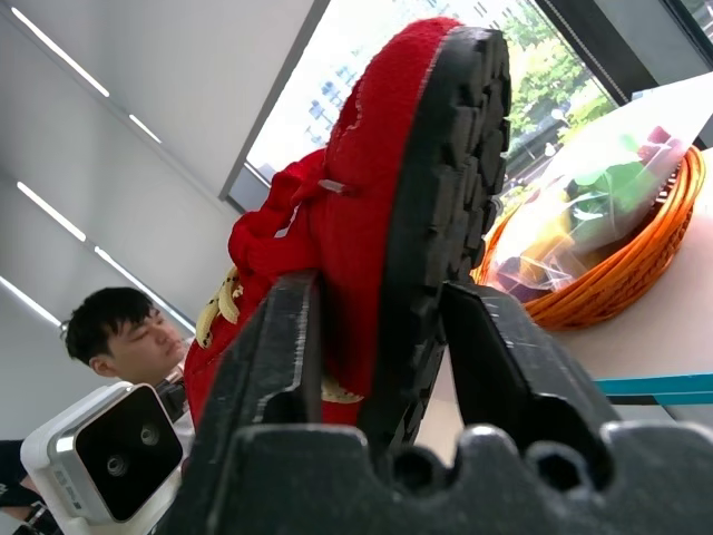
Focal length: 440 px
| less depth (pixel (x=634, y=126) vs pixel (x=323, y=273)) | Pixel (x=323, y=273). |
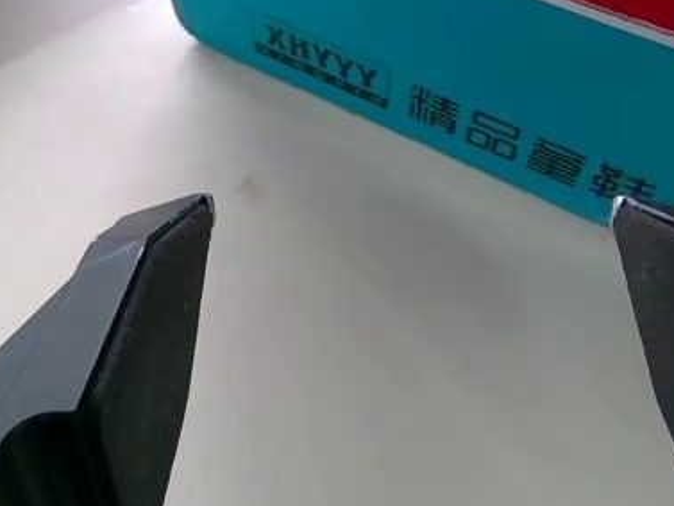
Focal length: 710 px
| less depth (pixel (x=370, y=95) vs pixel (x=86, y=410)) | Pixel (x=86, y=410). |
